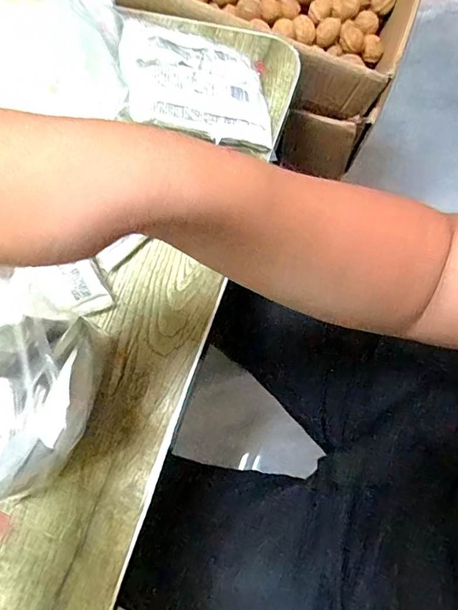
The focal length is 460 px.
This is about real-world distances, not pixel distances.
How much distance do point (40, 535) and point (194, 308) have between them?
20.2cm

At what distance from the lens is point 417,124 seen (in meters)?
1.373

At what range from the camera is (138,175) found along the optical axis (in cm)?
17.5

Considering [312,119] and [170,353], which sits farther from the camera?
[312,119]

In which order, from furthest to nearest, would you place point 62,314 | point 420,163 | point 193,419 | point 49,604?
point 420,163
point 193,419
point 62,314
point 49,604

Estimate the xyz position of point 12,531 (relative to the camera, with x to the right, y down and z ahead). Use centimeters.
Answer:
(-15.7, 16.4, 33.1)

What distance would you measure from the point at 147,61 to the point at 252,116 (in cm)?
10.3

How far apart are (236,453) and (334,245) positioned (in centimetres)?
82.7

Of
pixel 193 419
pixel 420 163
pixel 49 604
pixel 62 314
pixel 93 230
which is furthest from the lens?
pixel 420 163

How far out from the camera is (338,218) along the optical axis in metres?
0.244

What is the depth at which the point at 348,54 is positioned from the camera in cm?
59.8

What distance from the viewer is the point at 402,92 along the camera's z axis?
1326 mm

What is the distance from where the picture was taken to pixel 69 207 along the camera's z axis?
16.8cm

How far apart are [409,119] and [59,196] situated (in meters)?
1.442

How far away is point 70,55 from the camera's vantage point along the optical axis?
0.435 metres

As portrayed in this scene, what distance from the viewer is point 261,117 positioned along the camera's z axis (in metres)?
0.435

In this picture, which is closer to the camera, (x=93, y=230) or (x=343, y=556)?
(x=93, y=230)

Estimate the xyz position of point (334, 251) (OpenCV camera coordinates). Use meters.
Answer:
(0.059, -0.029, 0.254)

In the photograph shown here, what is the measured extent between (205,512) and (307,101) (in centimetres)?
51.2

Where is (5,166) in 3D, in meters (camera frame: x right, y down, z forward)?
(-0.078, -0.048, 0.160)

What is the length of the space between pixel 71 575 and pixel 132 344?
0.169m

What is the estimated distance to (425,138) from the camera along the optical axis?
1.367 meters
